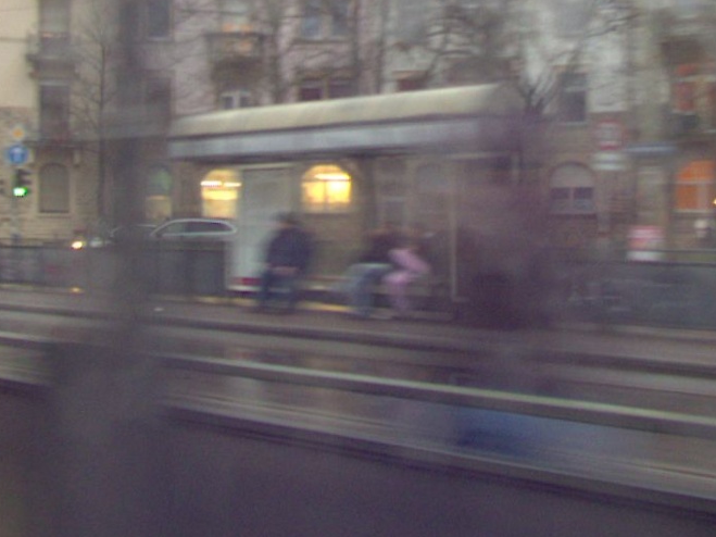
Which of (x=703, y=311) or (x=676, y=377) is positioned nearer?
(x=676, y=377)

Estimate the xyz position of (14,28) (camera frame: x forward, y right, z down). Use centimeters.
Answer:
(4349, -1409, -953)

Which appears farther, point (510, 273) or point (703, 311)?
point (703, 311)

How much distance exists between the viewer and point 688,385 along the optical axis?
32.2ft

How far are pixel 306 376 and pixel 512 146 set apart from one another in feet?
40.8

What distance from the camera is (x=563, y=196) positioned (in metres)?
2.58

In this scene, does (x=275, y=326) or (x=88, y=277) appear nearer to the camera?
(x=275, y=326)

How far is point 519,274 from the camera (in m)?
2.48

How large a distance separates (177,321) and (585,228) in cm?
1253

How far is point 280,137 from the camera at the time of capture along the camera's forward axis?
14.1 m

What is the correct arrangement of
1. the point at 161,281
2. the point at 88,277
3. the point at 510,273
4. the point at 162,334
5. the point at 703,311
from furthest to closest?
1. the point at 88,277
2. the point at 161,281
3. the point at 162,334
4. the point at 703,311
5. the point at 510,273

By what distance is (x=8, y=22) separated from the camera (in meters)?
43.4

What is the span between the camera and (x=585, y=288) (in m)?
2.54

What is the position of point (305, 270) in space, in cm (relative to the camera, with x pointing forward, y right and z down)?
(1491, -72, 2)

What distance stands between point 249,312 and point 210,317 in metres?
0.56

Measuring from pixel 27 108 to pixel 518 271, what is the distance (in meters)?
44.0

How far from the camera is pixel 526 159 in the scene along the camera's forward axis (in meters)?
2.67

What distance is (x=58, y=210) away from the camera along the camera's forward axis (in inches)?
120

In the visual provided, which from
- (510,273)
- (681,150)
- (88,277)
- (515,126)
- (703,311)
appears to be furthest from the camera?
(681,150)

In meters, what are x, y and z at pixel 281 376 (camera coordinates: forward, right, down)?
(14.99, -1.06, 1.42)

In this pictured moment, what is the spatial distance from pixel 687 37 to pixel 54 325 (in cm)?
1973

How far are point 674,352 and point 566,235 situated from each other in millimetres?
8704

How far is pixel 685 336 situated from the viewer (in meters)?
12.3
